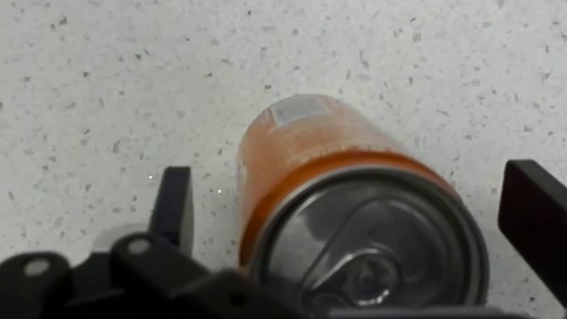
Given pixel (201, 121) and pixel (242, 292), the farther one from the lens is pixel (201, 121).
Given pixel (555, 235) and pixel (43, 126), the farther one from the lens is pixel (43, 126).
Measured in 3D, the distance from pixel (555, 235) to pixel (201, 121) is 13cm.
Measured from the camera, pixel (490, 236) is 24cm away.
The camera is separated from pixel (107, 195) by 23cm.
